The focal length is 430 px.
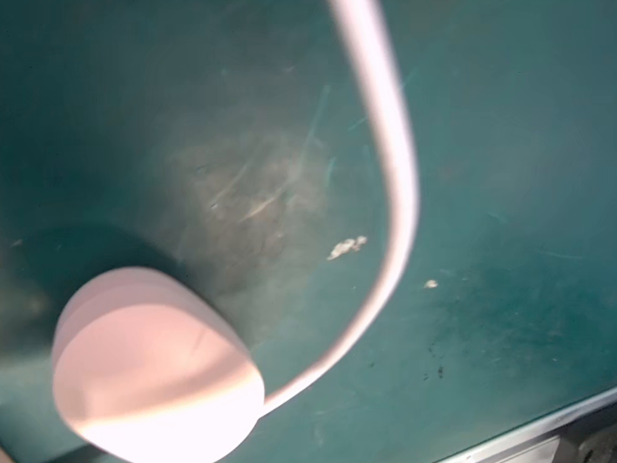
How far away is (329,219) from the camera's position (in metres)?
0.134

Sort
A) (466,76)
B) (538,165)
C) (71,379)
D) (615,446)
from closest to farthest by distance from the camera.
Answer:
(71,379) → (466,76) → (538,165) → (615,446)

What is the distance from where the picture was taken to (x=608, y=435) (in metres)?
0.273

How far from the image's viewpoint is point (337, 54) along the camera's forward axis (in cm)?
11.4

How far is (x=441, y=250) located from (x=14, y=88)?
0.457 feet

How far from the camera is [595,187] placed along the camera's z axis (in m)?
0.188

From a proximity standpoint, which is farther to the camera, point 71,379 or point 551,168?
point 551,168

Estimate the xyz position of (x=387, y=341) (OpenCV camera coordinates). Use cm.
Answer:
(2.7, 3.9, 17.0)

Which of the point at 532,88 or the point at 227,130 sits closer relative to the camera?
the point at 227,130

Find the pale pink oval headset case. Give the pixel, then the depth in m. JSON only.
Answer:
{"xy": [154, 369], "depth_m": 0.094}

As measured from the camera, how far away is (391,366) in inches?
6.95

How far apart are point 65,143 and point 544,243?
0.575 feet

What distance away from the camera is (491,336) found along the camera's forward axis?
0.198 m

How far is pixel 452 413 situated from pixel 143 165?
177 millimetres

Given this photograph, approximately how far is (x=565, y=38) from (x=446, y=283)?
8.0 cm

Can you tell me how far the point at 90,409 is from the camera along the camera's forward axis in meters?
0.090

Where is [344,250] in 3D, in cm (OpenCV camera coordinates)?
(1.0, 0.6, 14.2)

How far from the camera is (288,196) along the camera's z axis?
12.4 cm
